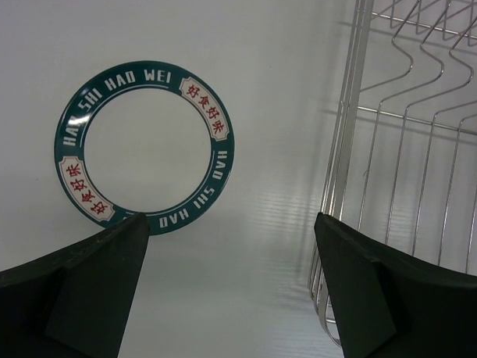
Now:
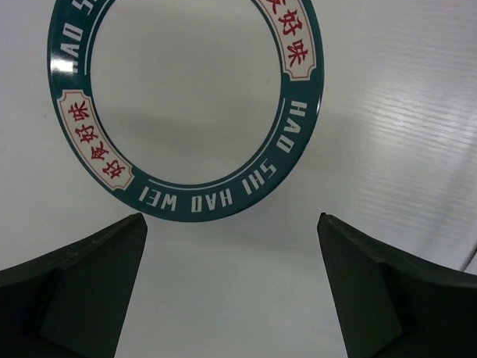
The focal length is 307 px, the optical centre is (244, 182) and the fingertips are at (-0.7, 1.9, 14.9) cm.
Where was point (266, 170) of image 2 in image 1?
[208, 191]
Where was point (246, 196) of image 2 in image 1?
[197, 210]
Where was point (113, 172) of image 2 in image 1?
[99, 209]
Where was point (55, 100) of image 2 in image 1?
[57, 162]
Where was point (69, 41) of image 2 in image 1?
[72, 126]
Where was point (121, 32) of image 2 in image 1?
[109, 121]
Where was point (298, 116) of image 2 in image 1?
[223, 158]
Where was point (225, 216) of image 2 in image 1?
[184, 225]
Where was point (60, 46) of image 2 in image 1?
[65, 129]
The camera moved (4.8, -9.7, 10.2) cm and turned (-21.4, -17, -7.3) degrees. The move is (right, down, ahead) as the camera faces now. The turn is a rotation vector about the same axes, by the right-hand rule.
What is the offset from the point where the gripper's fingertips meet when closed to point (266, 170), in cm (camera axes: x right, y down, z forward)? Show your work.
Same point in image 1: (208, 191)
Lens distortion: small
Corrected for the turn = (208, 191) rotated by (21.4, 17, 7.3) degrees = (308, 72)
Disparity in y = 72 - 170 = -98 px
Pixels from centre = 72 - 182 = -110 px
Depth = (focal length * move down - pixels from centre * move ahead) / disparity = (307 * (-9.7) - (-110) * 10.2) / (-98) = (-2977.9 - (-1122)) / (-98) = -1855.9 / (-98) = 18.9 cm
Right of the camera = (x - centre x) * depth / focal length = (266 - 244) * 18.9 / 307 = 1.4 cm
Down from the camera = (y - centre y) * depth / focal length = (170 - 182) * 18.9 / 307 = -0.7 cm
Offset = (right, down, depth) - fingertips = (1.4, -0.7, 18.9) - (-0.7, 1.9, 14.9) = (2.1, -2.6, 4.0) cm
Between the fingers? no
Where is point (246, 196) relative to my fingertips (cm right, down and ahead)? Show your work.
Same point in image 1: (197, 210)
Lens distortion: small
Corrected for the turn = (197, 210) rotated by (21.4, 17, 7.3) degrees = (294, 92)
Disparity in y = 92 - 196 = -104 px
Pixels from centre = 92 - 182 = -90 px
Depth = (focal length * move down - pixels from centre * move ahead) / disparity = (307 * (-9.7) - (-90) * 10.2) / (-104) = (-2977.9 - (-918)) / (-104) = -2059.9 / (-104) = 19.8 cm
Right of the camera = (x - centre x) * depth / focal length = (246 - 244) * 19.8 / 307 = 0.1 cm
Down from the camera = (y - centre y) * depth / focal length = (196 - 182) * 19.8 / 307 = 0.9 cm
Offset = (right, down, depth) - fingertips = (0.1, 0.9, 19.8) - (-0.7, 1.9, 14.9) = (0.8, -1.0, 4.9) cm
Between the fingers? no
